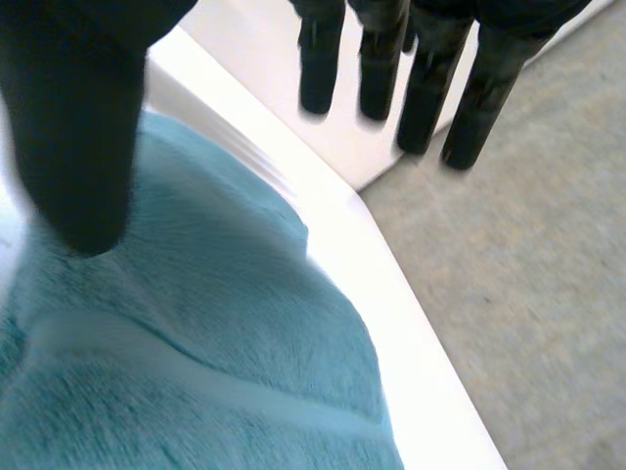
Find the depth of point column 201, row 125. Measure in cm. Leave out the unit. 38.3
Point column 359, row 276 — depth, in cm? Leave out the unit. 50.2
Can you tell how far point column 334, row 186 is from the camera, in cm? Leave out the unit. 70.5
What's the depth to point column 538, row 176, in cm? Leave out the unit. 64.8
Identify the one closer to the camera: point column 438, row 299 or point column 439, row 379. point column 439, row 379
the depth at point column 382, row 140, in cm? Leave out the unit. 78.0
